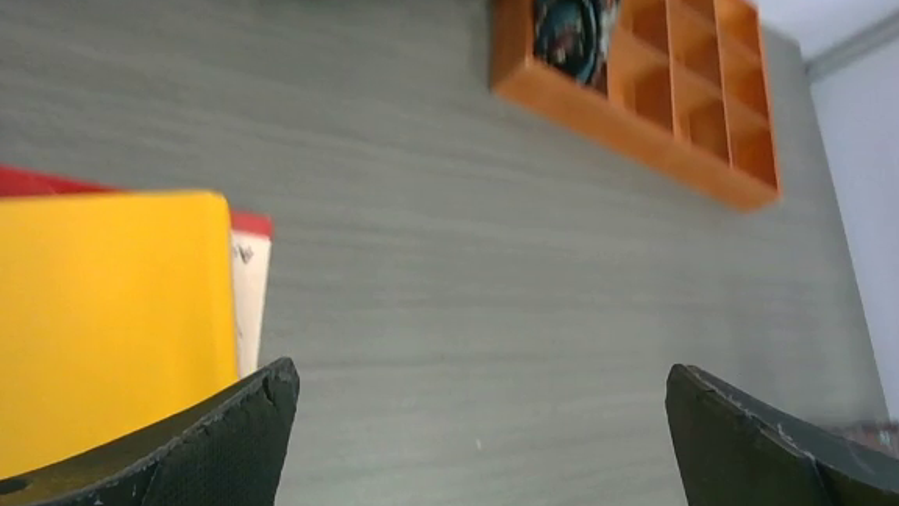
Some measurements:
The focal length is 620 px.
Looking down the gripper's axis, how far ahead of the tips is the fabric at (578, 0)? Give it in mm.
The approach-axis offset between the TCP and the fabric at (578, 0) is 377 mm.
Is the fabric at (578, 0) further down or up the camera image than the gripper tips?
In the camera image, the fabric at (578, 0) appears further up.
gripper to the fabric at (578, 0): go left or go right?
To grasp the fabric at (578, 0), the jaws have to slide right.
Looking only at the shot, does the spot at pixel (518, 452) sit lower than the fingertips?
Yes.
